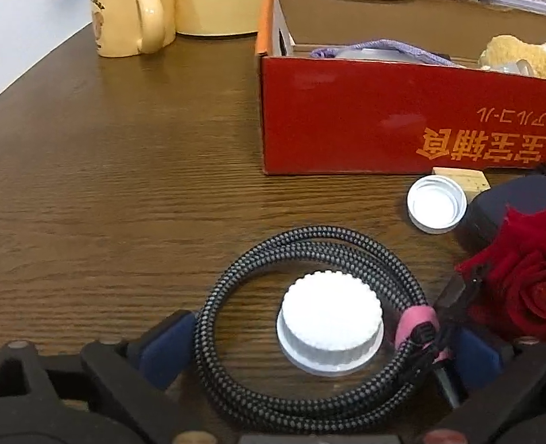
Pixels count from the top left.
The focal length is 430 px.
- Give the depth of the spot at [101, 160] relative to the camera.
A. 266 millimeters B. 99 millimeters C. 61 millimeters D. 163 millimeters
- A. 266 millimeters
- Give the depth of the spot at [441, 274] relative to the camera.
A. 184 millimeters B. 109 millimeters
- A. 184 millimeters
- Give the depth of the spot at [430, 290] relative to the camera.
A. 105 millimeters B. 178 millimeters C. 62 millimeters D. 301 millimeters
- B. 178 millimeters
- Give the depth of the spot at [363, 169] relative to the camera.
A. 239 millimeters B. 166 millimeters
- A. 239 millimeters
